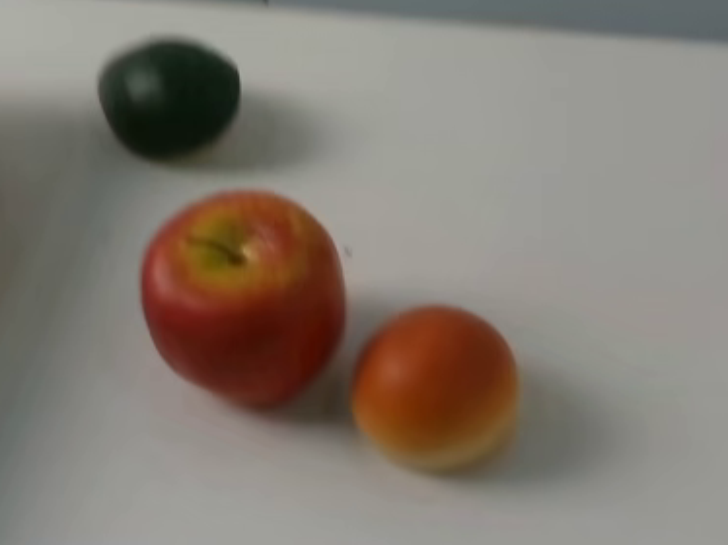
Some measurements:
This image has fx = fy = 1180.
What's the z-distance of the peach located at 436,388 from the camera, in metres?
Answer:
0.432 m.
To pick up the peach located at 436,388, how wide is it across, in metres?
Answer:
0.063 m.
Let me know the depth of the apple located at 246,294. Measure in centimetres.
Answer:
43.9 cm.
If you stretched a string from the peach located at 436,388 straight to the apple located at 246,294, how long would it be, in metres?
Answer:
0.079 m.
